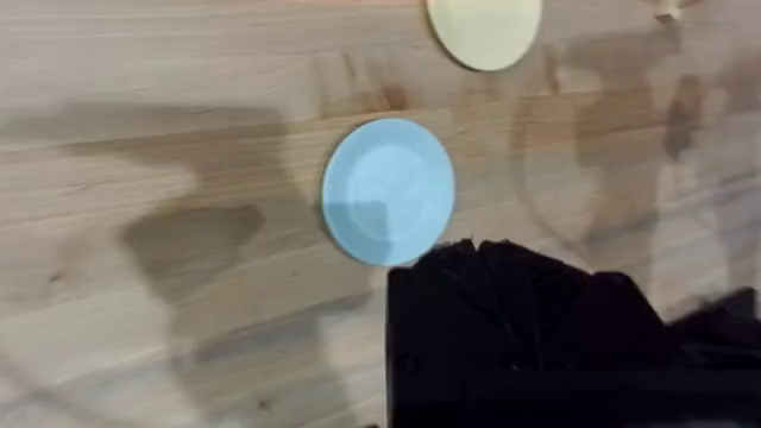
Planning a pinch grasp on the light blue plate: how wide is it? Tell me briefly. Somewhere near 0.115 meters.
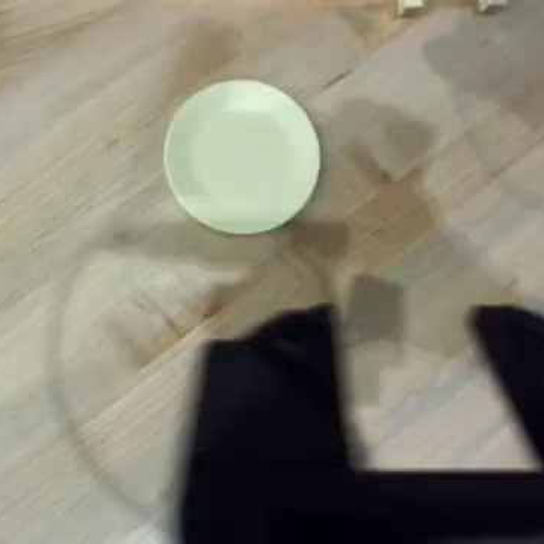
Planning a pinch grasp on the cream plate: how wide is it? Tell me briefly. Somewhere near 0.114 meters.
